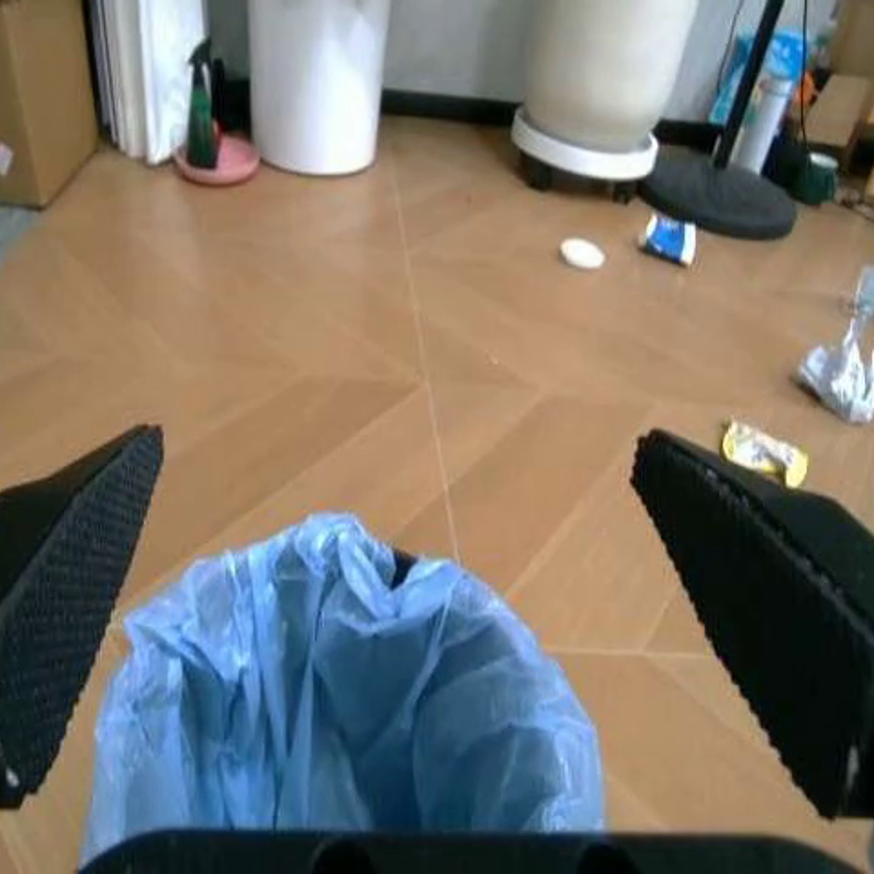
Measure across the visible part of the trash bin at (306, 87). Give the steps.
Physical size ≈ 32.7 cm
Edges: (252, 87), (381, 87)
Apparent size = 381 - 252 = 129 px
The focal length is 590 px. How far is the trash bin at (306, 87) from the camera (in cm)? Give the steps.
Distance = focal length × physical size / apparent size = 590 × 32.7 / 129 = 149.6 cm
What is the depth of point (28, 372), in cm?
90.9
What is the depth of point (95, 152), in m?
1.503
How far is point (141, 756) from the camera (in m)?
0.302
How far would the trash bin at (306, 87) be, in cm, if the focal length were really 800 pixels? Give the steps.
Distance = focal length × physical size / apparent size = 800 × 32.7 / 129 = 202.8 cm
